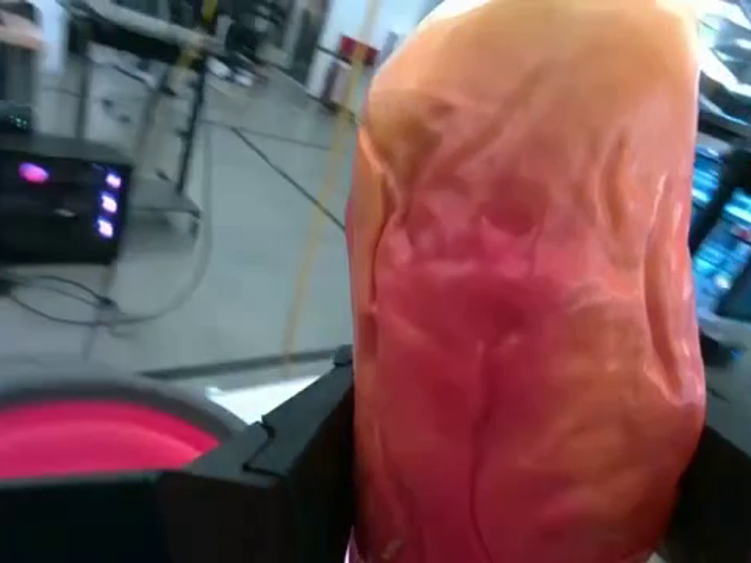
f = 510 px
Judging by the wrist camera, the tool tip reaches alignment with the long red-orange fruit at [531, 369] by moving up.
